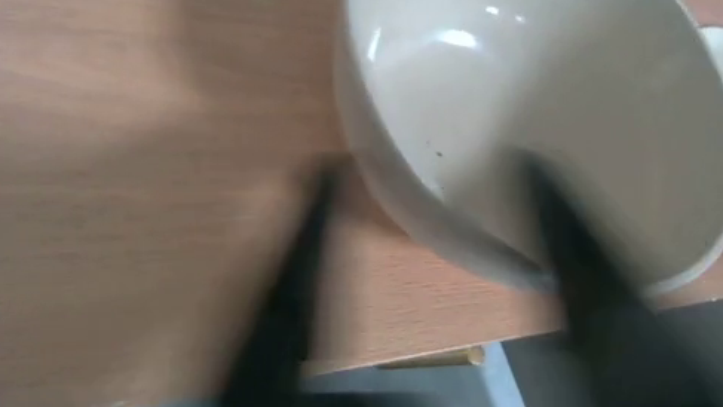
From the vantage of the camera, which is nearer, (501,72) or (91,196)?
(91,196)

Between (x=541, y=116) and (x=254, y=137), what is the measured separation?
0.322 ft

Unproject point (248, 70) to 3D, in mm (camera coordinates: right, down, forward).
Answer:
(-37, -44, 163)

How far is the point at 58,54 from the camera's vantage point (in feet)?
0.47

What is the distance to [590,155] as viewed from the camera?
165 mm

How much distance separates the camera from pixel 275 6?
0.583ft

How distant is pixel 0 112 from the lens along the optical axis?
0.428ft

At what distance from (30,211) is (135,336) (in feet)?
0.13

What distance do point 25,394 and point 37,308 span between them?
0.02 metres

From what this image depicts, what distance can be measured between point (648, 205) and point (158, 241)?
0.15 m

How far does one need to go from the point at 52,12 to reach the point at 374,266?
0.12 metres

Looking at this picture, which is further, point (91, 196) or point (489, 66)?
point (489, 66)

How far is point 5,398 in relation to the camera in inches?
4.34

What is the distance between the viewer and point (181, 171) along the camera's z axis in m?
0.14

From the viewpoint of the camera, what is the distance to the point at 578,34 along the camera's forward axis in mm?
162

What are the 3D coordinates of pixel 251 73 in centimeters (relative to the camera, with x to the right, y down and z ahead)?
(-3.6, -4.3, 16.3)

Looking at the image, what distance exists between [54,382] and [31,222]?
1.53 inches

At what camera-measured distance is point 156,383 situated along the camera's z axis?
0.393 ft

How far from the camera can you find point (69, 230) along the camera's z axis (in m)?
0.13

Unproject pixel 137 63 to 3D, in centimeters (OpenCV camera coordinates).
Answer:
(-6.8, -4.3, 15.0)
